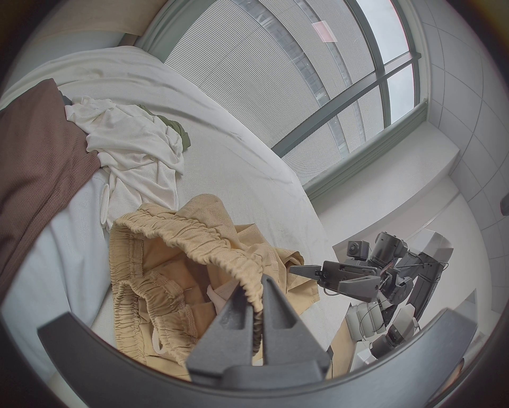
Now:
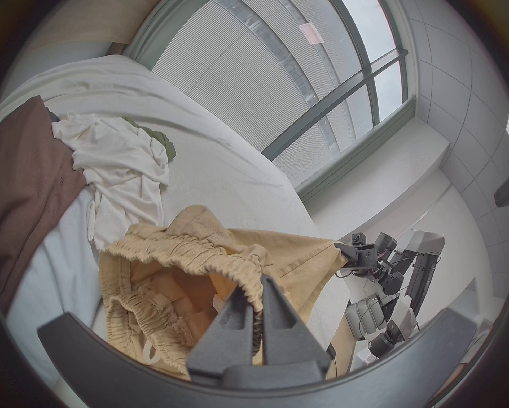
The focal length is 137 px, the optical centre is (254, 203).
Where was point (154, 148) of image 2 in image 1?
[170, 136]
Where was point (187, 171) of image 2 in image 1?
[201, 162]
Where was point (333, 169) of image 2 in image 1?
[341, 169]
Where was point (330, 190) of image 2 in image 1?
[338, 190]
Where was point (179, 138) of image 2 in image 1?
[192, 129]
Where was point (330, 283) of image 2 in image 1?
hidden
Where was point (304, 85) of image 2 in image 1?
[315, 83]
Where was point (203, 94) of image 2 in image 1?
[215, 88]
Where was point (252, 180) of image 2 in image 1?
[263, 175]
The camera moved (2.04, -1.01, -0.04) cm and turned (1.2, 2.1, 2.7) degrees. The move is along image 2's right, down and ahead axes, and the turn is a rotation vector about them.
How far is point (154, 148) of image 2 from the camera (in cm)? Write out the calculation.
In image 1: (170, 136)
Lens distortion: too large to triangulate
Depth by eye ≈ 23.4 cm
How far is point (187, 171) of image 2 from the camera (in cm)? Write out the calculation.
In image 1: (201, 162)
Lens distortion: small
Corrected for the turn = (201, 162) rotated by (-1.2, -2.1, -2.7) degrees = (194, 167)
Disparity in x = 194 − 187 = 7 px, too small to triangulate
Depth by eye ≈ 34.1 cm
